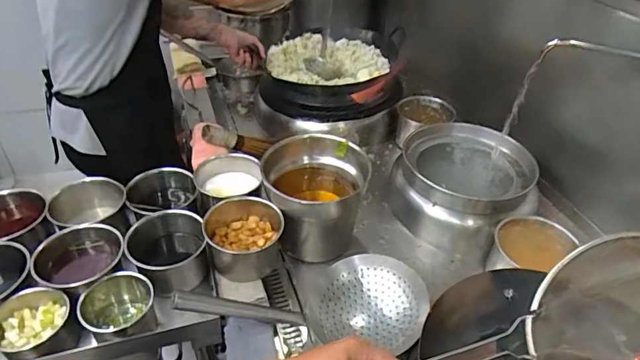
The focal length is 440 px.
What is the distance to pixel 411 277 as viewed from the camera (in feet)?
2.838

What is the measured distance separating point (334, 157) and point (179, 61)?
835 mm

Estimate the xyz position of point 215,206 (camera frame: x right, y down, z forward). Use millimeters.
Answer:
(-221, 57, 924)

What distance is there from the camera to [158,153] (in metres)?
1.370

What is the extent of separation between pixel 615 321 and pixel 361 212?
649mm

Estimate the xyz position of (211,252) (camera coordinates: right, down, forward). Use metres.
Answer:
(-0.217, 0.144, 0.868)

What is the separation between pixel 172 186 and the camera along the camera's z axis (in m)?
1.082

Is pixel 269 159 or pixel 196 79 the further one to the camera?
pixel 196 79

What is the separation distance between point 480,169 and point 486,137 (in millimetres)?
92

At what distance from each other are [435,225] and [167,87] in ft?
2.976

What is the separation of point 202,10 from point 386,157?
0.995 meters

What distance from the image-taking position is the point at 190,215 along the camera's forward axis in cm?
93.8

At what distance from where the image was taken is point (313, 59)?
4.429 feet

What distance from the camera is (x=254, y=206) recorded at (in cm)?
94.1

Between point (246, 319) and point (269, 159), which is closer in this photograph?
point (246, 319)

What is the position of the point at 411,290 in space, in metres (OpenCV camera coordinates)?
(0.179, 0.218, 0.857)

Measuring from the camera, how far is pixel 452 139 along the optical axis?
1.152 m

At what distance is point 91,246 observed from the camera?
0.914 meters

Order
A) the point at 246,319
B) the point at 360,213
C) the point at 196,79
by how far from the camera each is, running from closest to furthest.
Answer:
the point at 246,319, the point at 360,213, the point at 196,79

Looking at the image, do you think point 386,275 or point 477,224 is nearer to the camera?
point 386,275

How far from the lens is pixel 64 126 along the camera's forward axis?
113.5cm

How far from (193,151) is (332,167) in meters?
0.421

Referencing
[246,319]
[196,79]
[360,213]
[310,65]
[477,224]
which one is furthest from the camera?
[196,79]
